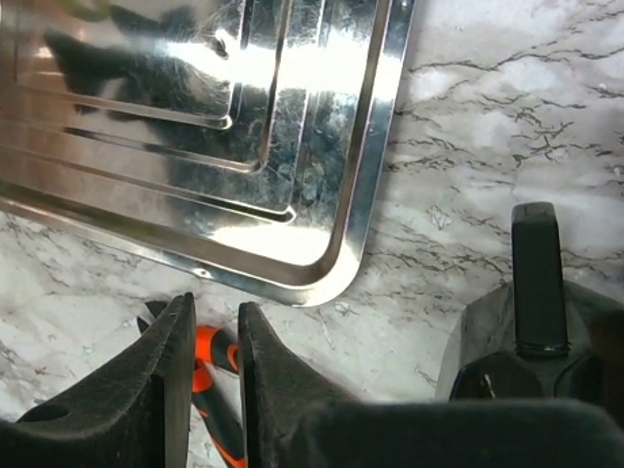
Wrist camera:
Query: Whether the steel tray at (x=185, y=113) is to the gripper's right. Answer yes or no.
Result: no
Query: How far ahead, along the approach direction, is the steel tray from the gripper fingers?
Result: 0.176 m
